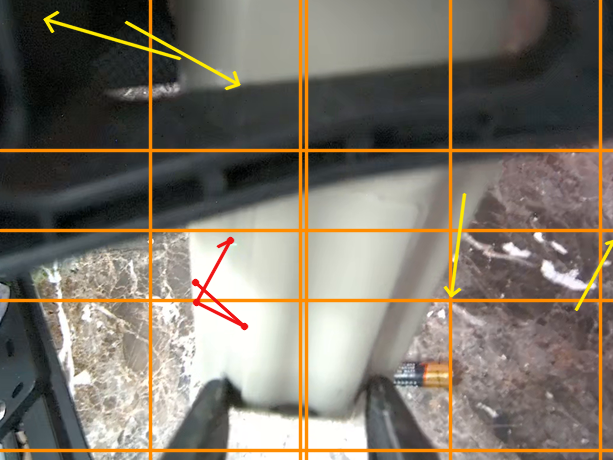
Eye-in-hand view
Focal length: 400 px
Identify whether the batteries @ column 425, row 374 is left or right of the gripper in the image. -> right
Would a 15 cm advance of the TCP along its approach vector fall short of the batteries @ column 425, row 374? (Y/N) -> N
